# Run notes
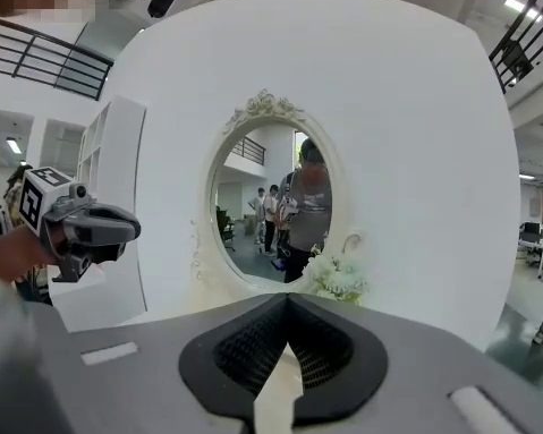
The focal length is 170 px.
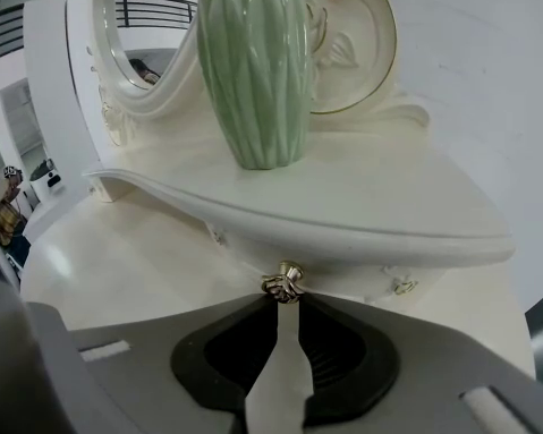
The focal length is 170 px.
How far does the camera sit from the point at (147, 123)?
28.7 cm
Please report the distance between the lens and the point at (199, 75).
17.6 cm
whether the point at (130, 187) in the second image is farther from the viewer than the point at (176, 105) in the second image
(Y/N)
Y
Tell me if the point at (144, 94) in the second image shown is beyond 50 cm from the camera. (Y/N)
N
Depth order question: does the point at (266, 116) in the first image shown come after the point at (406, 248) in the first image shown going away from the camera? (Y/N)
Y
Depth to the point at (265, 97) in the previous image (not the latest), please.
54.9 cm
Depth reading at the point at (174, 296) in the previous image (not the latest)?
84.9 cm
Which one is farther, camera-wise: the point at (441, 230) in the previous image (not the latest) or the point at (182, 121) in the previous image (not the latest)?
The point at (182, 121) in the previous image (not the latest)
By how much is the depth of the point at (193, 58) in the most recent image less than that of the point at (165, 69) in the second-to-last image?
66.6 cm
